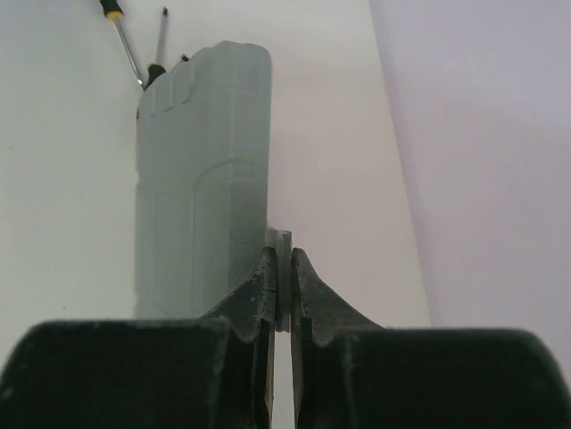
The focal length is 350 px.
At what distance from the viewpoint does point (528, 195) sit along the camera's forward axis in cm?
54.9

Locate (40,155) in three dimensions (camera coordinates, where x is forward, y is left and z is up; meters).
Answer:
(0.298, 0.214, 0.051)

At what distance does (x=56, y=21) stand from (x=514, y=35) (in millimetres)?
593

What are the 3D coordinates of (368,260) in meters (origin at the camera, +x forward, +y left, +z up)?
(0.592, -0.135, -0.078)

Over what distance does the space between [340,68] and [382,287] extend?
1.257 ft

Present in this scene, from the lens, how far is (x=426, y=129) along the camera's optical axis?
0.643m

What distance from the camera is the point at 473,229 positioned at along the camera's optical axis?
0.621 metres

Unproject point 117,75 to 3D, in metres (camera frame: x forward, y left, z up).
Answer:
(0.345, 0.171, 0.138)

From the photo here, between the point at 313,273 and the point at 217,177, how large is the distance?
6.5cm

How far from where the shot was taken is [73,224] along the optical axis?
310mm

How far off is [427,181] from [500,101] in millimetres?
179

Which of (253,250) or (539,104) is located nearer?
(253,250)

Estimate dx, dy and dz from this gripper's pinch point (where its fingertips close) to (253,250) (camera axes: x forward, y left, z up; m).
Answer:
(0.004, 0.013, 0.001)

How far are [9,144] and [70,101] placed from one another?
0.063 meters

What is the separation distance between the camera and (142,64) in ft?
1.188

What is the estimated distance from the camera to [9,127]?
28.5cm

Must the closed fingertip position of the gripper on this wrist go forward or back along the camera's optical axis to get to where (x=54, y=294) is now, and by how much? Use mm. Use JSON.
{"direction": "forward", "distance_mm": 147}

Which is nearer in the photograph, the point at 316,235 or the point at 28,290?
the point at 28,290

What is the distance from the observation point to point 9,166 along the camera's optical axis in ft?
0.930

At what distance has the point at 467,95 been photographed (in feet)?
1.903

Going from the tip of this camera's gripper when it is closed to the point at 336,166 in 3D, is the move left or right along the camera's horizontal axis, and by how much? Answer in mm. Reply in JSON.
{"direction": "right", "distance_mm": 79}

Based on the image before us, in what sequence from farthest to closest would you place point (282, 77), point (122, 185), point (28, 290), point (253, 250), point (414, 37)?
point (414, 37)
point (282, 77)
point (122, 185)
point (28, 290)
point (253, 250)

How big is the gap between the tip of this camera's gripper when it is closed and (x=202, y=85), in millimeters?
84

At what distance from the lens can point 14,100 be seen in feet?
0.950

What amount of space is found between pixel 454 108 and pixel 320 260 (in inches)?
14.06

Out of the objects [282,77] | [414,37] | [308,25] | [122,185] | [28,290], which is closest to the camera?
[28,290]

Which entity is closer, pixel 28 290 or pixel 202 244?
pixel 202 244
